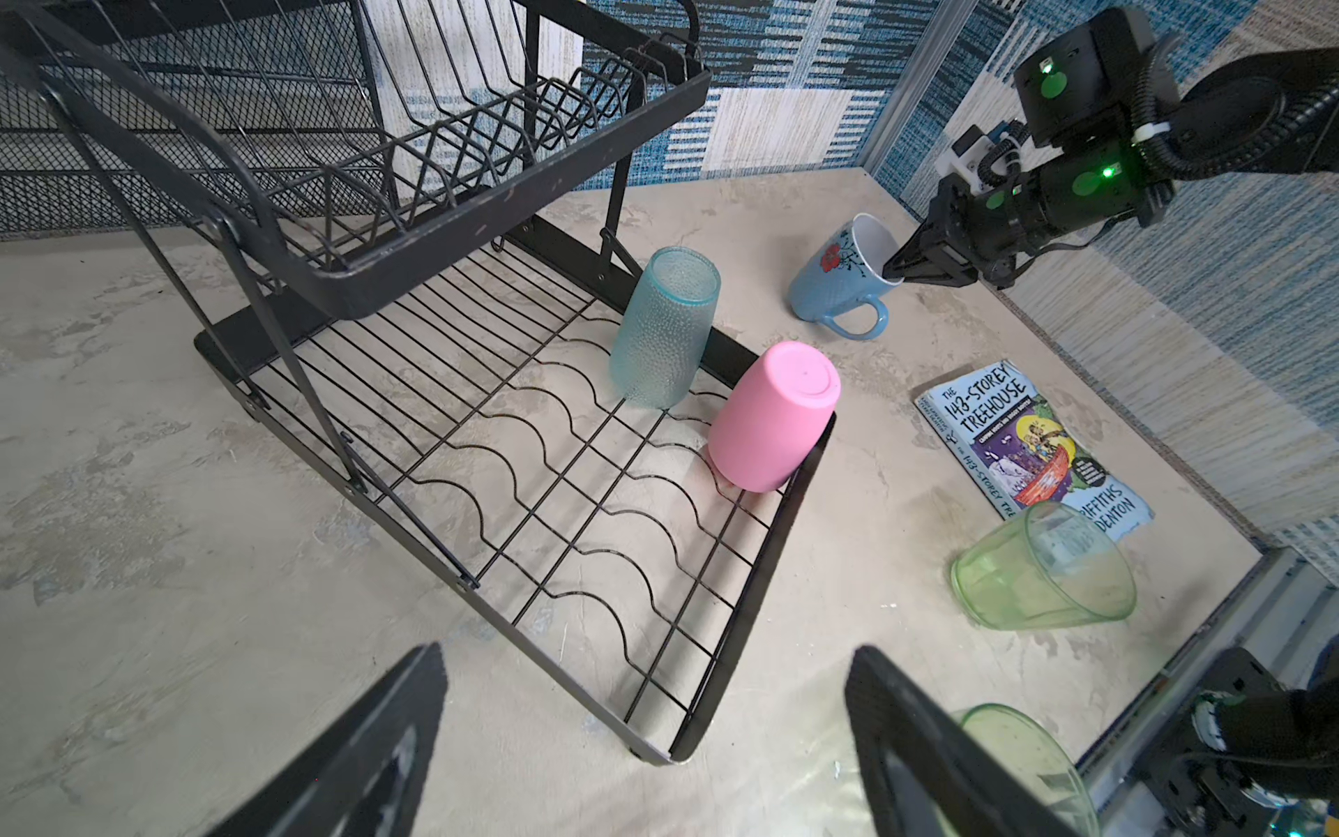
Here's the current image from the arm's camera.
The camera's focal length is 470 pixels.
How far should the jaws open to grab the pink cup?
around 6.8 cm
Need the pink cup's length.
around 12.0 cm
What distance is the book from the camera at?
around 50.1 cm
